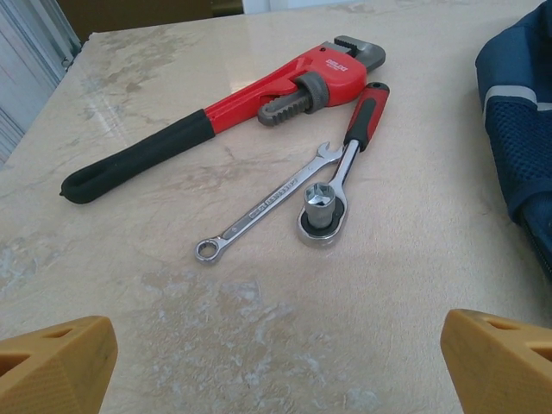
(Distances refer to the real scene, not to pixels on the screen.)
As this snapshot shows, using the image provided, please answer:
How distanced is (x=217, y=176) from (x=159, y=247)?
0.07 meters

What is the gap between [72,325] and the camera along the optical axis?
8.4 centimetres

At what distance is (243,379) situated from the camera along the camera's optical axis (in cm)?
16.4

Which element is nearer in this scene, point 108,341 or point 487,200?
point 108,341

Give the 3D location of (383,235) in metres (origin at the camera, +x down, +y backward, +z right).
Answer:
(0.018, -0.202, 0.067)

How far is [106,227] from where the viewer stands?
231mm

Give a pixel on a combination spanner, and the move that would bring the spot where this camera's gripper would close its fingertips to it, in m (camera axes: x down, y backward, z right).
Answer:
(267, 203), offset (-0.035, -0.129, -0.004)

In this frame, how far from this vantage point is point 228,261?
0.20m

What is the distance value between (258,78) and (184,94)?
0.235 ft

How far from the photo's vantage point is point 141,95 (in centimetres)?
32.5

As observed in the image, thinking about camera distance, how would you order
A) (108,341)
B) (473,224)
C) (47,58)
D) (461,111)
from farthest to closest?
(47,58) > (461,111) > (473,224) > (108,341)

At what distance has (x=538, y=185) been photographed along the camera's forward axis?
0.556ft

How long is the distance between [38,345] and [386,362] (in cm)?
14.5

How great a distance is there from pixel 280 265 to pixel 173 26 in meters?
0.35

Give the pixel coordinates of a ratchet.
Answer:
(336,185)

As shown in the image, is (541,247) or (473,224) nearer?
(541,247)

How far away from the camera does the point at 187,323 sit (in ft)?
0.60

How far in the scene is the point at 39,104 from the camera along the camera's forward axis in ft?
1.23

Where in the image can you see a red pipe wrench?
[233,116]

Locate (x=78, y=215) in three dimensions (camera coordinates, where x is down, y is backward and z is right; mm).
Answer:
(7, -241, -140)
